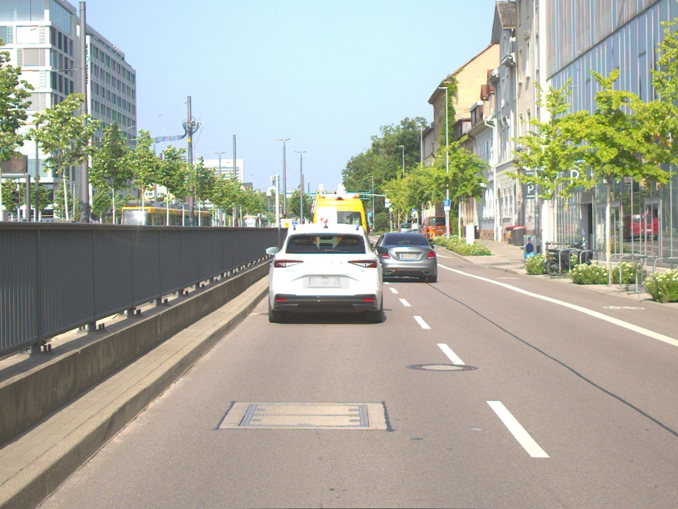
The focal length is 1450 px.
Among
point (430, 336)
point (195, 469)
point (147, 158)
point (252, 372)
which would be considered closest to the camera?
point (195, 469)

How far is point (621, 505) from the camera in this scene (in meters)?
7.96

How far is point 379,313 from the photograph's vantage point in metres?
25.0

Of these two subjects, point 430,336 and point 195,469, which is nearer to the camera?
point 195,469

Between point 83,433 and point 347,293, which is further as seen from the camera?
point 347,293

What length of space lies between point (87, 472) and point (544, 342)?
1111 centimetres

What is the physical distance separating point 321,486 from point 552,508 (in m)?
1.39

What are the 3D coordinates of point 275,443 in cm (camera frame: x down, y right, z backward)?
(132, -45, -1025)

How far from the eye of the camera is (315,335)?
65.6 feet

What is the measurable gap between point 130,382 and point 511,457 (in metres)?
4.10

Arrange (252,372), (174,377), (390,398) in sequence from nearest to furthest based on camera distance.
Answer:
(390,398), (174,377), (252,372)

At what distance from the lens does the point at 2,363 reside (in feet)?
33.7

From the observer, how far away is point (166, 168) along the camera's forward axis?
70.0 metres

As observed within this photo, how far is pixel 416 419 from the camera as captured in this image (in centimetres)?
1134

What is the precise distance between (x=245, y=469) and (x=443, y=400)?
377 cm

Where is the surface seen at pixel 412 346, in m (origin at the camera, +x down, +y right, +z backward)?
(1.14, 0.92, -18.03)

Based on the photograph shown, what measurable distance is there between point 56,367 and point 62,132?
40.1m

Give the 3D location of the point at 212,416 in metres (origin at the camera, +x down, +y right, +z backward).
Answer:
(1.27, -1.00, -11.52)

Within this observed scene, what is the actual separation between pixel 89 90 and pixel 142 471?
4263 centimetres

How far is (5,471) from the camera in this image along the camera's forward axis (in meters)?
7.92

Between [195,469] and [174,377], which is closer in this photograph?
[195,469]

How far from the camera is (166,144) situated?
70316mm

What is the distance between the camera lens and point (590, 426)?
11.1 meters
